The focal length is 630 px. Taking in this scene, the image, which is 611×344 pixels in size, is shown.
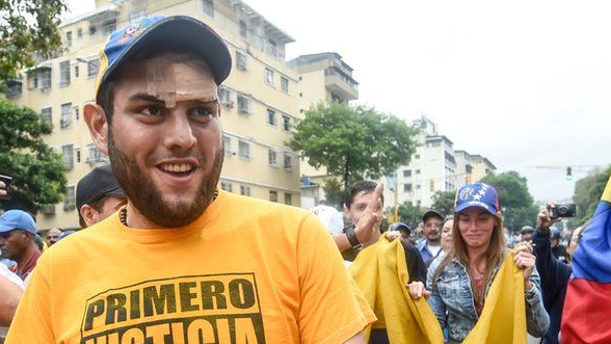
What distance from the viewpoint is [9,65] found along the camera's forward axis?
11.0 m

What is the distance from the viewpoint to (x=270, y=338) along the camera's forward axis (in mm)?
1429

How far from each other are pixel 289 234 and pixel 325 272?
0.44 ft

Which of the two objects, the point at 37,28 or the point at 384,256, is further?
the point at 37,28

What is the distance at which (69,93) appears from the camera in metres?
38.0

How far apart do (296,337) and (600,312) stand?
248cm

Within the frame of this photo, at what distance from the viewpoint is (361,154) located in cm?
4108

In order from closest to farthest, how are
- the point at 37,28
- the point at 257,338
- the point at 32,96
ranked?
1. the point at 257,338
2. the point at 37,28
3. the point at 32,96

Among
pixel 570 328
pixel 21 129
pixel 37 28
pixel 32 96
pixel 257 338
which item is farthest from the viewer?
pixel 32 96

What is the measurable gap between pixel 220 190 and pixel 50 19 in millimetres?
10565

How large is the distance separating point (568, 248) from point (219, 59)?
9.26m

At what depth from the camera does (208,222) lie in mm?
1596

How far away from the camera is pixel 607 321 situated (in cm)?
335

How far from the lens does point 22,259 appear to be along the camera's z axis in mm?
5026

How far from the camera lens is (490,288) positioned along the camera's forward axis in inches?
168

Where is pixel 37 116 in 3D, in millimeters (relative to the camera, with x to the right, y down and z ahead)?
(-11428, -2369, 26298)

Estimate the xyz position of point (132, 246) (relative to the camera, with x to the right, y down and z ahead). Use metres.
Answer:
(-0.44, 0.19, 1.57)

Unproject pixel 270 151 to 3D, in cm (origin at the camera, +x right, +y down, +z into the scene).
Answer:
(-246, -142, 4401)

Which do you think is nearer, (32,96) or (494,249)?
(494,249)

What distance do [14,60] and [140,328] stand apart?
11.0 metres

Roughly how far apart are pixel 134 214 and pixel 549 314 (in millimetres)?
3907

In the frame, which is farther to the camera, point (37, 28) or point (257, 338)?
point (37, 28)

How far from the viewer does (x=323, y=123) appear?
138ft
